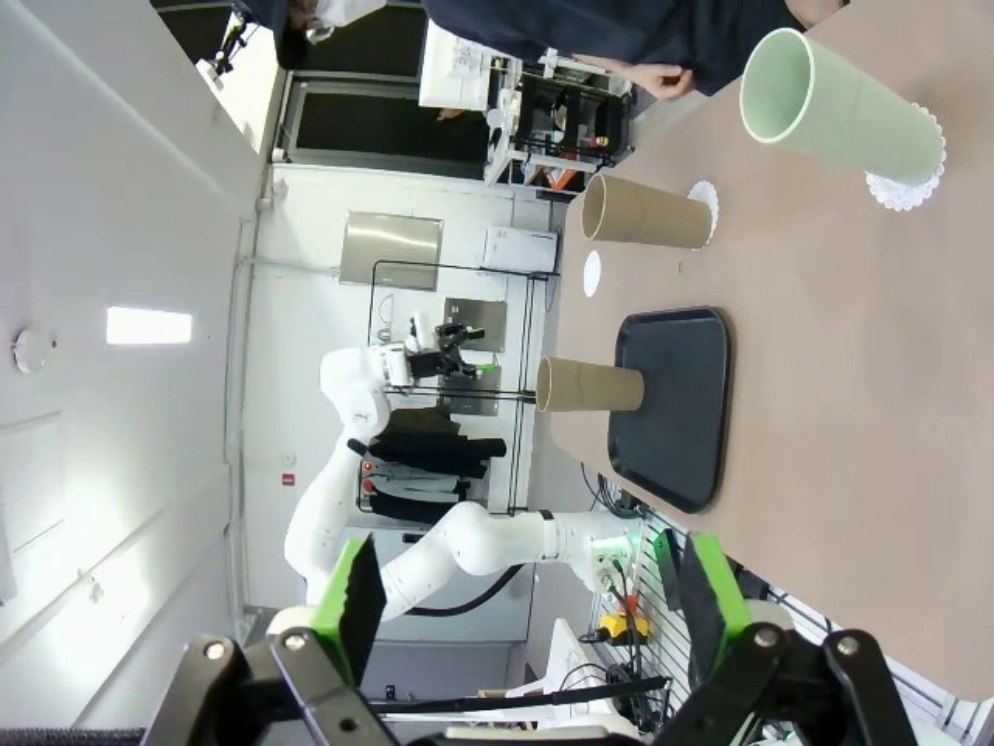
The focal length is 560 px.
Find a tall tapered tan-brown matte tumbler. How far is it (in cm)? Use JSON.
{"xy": [570, 387], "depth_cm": 81.9}
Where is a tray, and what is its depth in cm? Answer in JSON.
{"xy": [668, 443], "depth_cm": 76.6}
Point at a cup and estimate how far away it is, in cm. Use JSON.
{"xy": [626, 210], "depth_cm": 63.7}
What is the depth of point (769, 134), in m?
0.336
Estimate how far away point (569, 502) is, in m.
3.875
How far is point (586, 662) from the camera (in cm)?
120.7
